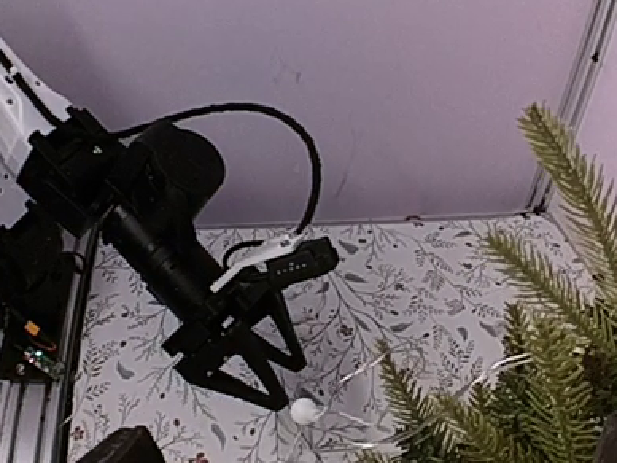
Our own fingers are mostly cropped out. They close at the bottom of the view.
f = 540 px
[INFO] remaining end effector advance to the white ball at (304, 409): 29.0 centimeters
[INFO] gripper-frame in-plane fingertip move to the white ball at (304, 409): left 6.2 centimeters and down 32.1 centimeters
